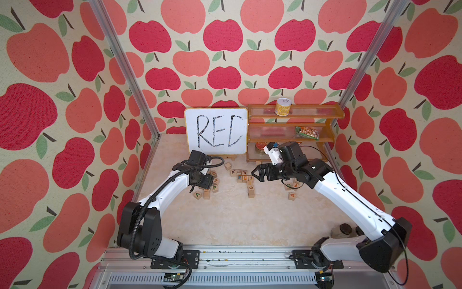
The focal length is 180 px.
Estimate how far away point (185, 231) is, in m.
0.832
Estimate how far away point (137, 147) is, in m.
1.037
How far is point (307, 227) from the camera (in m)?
0.835
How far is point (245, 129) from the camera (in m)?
0.995
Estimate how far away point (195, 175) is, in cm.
65.3
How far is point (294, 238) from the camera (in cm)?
81.3
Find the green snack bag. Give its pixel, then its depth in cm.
(308, 132), 95.5 cm
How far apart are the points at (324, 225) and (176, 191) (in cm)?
73.2
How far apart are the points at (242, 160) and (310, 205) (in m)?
0.443
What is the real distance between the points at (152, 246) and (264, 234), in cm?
53.5
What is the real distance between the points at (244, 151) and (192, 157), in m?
0.425
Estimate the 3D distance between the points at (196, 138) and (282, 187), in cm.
55.5
